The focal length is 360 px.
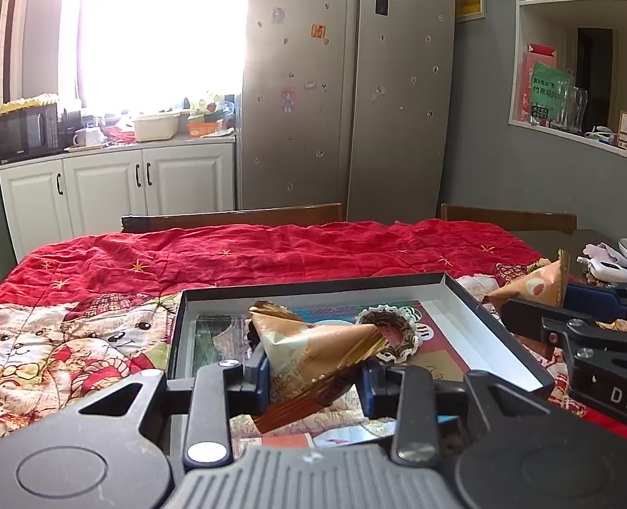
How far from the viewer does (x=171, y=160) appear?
161.3 centimetres

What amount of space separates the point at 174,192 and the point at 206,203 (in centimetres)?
17.5

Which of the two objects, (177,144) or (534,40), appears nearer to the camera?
(534,40)

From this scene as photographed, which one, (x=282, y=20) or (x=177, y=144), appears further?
(x=177, y=144)

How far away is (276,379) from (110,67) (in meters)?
2.312

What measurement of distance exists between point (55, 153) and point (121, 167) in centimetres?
39.4

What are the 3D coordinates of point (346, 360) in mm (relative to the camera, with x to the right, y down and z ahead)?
(12, 38, 124)

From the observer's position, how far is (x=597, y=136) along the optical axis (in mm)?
865

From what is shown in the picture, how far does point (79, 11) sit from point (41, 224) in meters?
1.341

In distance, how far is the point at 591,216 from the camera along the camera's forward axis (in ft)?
2.913

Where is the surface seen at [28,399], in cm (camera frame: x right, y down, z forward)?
(-26.9, 13.4, 23.7)

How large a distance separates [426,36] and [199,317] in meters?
1.499

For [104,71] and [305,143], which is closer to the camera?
[305,143]

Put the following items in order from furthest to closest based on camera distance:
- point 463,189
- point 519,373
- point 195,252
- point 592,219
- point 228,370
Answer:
point 463,189
point 592,219
point 195,252
point 519,373
point 228,370

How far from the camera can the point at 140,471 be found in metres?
0.049

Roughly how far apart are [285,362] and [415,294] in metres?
0.334

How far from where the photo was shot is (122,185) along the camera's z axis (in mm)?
1590

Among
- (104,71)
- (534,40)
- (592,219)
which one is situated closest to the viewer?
(592,219)

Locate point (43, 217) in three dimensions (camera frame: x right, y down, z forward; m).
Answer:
(-1.450, -0.206, 1.523)

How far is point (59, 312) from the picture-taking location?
0.360 m

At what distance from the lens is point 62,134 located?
144.9 centimetres

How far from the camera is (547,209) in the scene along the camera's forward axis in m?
1.078

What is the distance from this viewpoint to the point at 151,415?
0.074 meters
